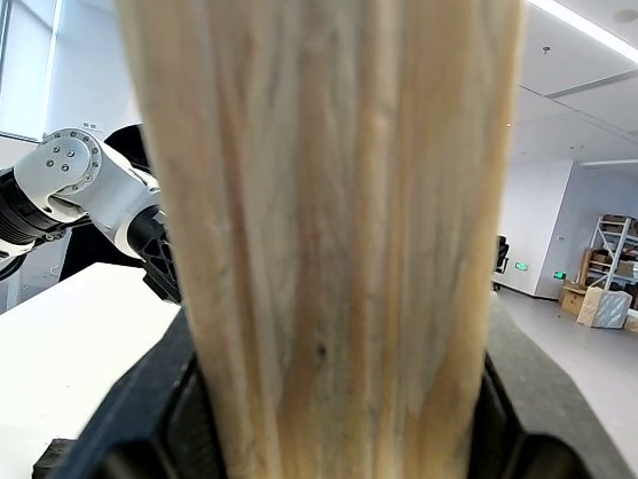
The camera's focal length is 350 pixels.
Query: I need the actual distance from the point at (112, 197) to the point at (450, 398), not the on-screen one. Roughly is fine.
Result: 302 mm
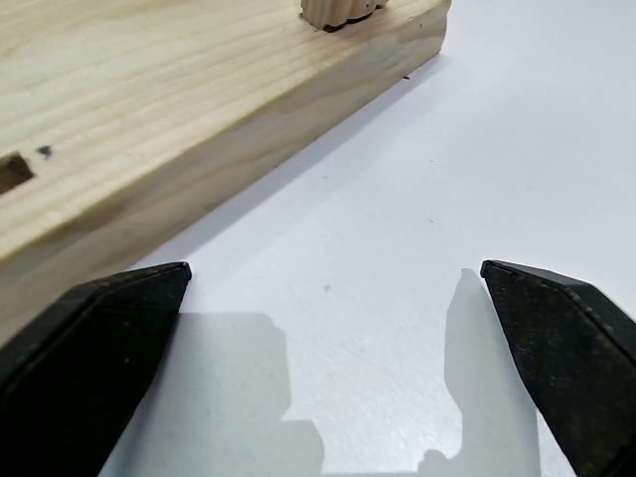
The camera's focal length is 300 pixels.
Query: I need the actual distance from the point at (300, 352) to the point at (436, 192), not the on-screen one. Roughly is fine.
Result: 82 mm
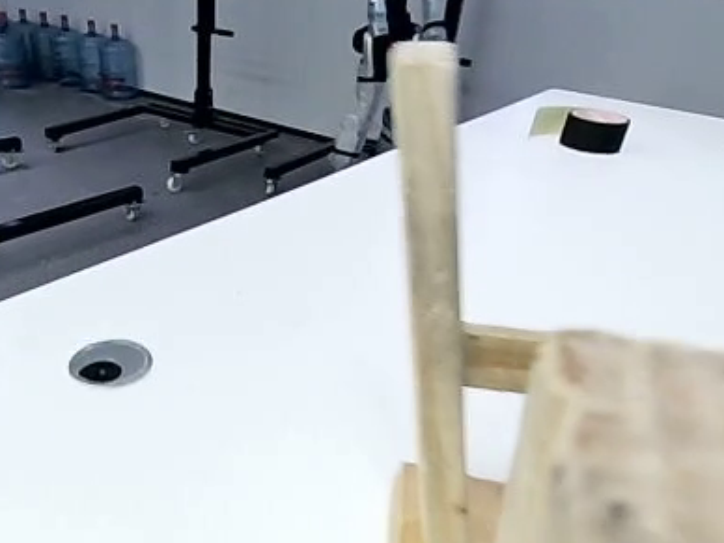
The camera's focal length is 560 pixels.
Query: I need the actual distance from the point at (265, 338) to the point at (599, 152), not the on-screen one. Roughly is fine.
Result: 746 mm
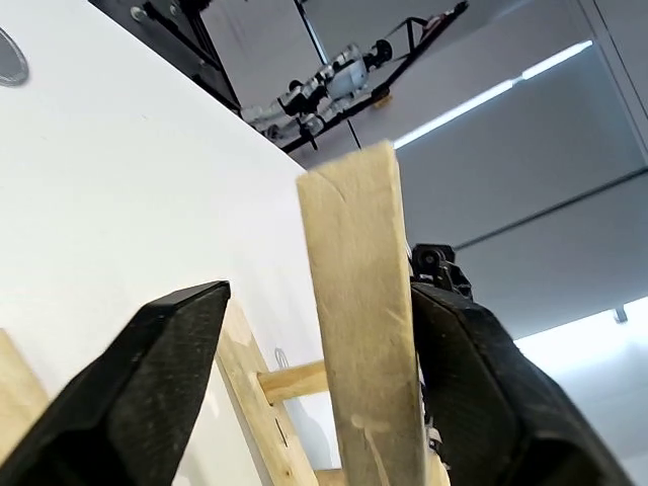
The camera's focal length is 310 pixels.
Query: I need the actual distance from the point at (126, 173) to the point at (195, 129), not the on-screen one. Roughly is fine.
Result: 191 mm
